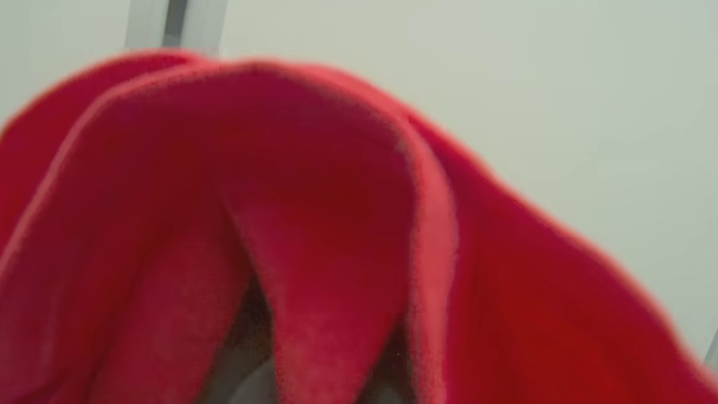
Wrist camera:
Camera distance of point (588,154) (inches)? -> 29 inches or so.
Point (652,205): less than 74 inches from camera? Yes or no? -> yes
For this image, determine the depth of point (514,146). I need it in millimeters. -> Estimated at 687 millimeters.
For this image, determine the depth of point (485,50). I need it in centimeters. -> Maybe 63 centimeters.
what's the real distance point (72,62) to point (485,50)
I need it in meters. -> My estimate is 0.41 meters.
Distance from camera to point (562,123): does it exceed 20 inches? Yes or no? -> yes
